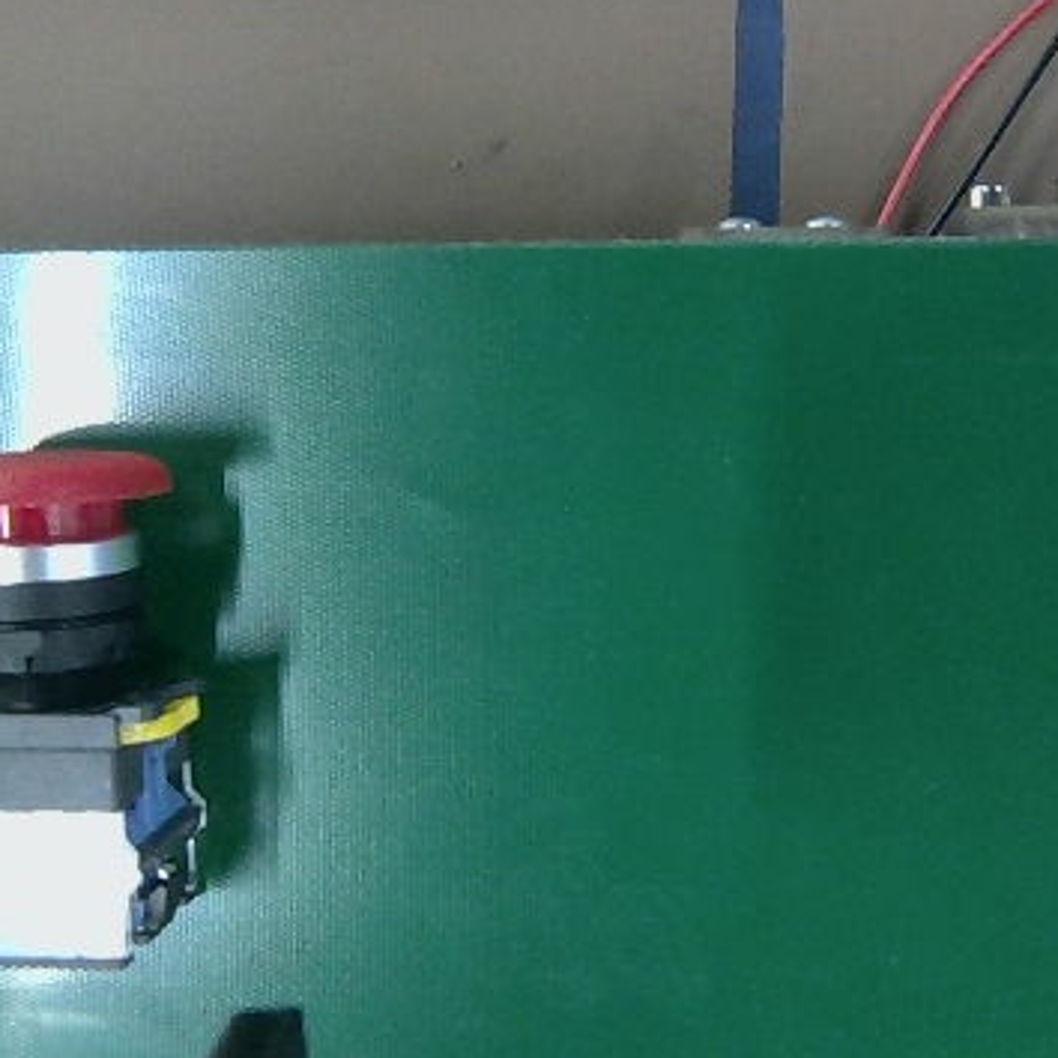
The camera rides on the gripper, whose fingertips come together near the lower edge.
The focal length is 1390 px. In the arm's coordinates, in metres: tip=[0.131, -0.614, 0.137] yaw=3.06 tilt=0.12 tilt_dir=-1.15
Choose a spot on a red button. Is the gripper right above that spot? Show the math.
Red button: pixel (49, 685)
Where the gripper would land: (721, 885)
Offset right in the picture ≈ -0.104 m
Offset up in the picture ≈ 0.037 m
Picture right, in the arm's axes = (cos(yaw), sin(yaw)) = (cos(3.06), sin(3.06)) = (-0.997, 0.082)
Picture up, in the arm's axes = (-sin(yaw), cos(yaw)) = (-0.082, -0.997)
Move = offset right × picture right + offset up × picture up = -0.104 × (-0.997, 0.082) + 0.037 × (-0.082, -0.997) = (0.101, -0.045) m
New position = tip + move = (0.131, -0.614) + (0.101, -0.045) = (0.232, -0.659) m
Distance to move = √(0.101² + (-0.045)²) = 0.111 m
Lined up (within 0.02 m)? 0.111 ≥ 0.02, so no
